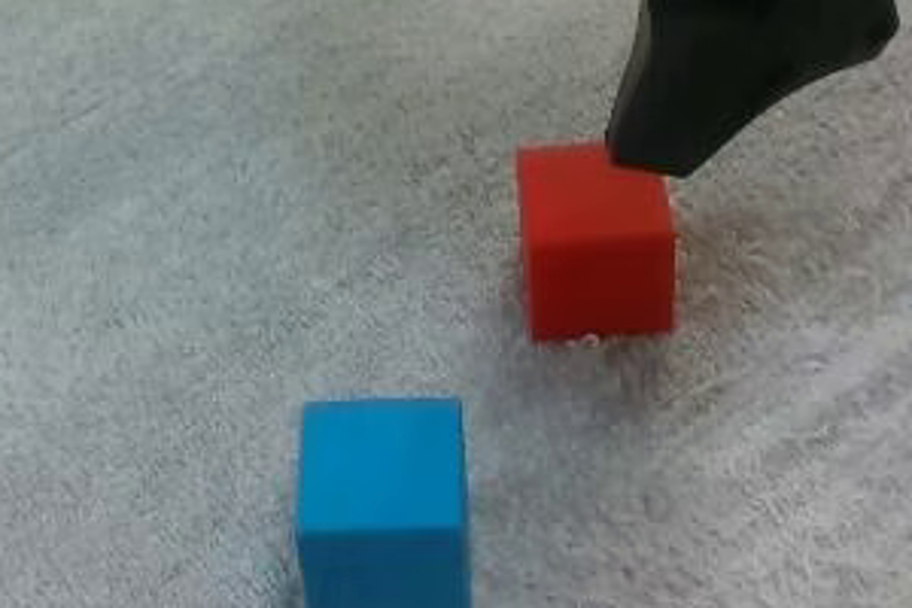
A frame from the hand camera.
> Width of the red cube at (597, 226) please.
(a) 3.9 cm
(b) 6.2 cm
a
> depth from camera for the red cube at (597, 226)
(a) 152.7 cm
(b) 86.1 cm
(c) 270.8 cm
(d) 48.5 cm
d
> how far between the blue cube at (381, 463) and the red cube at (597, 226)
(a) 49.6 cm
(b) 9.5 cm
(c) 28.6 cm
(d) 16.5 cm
b
